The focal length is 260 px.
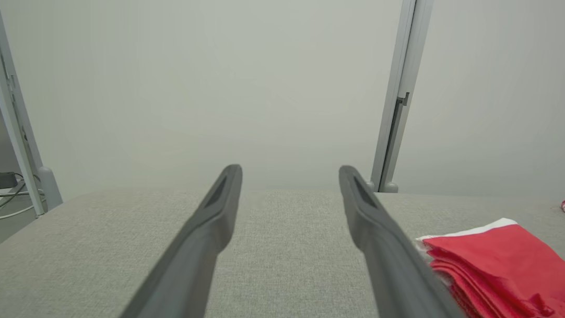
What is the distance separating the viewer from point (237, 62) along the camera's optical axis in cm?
64.5

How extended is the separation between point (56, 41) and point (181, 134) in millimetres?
379

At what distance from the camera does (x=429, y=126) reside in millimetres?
676

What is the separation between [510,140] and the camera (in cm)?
67.2

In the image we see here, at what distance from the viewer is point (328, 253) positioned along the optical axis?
0.982ft

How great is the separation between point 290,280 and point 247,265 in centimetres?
5.1

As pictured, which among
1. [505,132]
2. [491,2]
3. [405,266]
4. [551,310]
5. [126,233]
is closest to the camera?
[405,266]

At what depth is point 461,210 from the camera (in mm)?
392

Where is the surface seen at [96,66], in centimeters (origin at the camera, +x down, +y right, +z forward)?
(-23.9, -47.8, 66.9)

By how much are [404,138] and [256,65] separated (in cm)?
44.8

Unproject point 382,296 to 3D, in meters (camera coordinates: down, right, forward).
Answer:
(0.036, 0.026, 0.065)

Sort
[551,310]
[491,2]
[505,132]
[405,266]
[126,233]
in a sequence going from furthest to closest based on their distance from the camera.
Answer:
[505,132], [491,2], [126,233], [551,310], [405,266]

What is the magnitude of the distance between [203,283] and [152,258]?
0.273 metres

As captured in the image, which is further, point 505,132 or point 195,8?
point 505,132

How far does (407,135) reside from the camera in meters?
0.692

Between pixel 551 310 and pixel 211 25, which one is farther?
pixel 211 25

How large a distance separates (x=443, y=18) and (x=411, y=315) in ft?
2.383

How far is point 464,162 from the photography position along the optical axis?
710 mm

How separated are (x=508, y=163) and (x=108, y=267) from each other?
952 mm

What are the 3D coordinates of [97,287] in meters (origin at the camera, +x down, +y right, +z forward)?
(0.128, -0.184, 0.260)

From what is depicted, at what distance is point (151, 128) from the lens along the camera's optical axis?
0.729 metres

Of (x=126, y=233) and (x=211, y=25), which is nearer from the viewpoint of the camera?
(x=126, y=233)

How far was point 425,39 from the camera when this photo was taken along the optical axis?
0.593 metres
